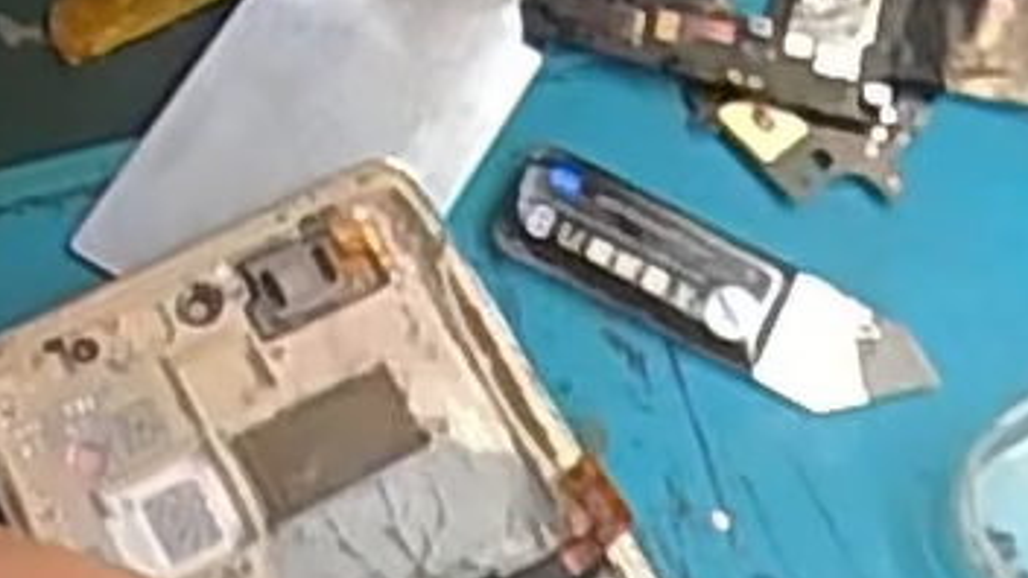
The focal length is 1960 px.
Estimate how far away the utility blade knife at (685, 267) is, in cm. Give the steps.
Edges: (505, 186), (920, 393)
Actual span parallel to the image plane ≈ 7.0 cm
Apparent span = √((920 − 505)² + (393 − 186)²) = 464 px
Depth = focal length × actual span / apparent span = 1960 × 7.0 / 464 = 29.6 cm
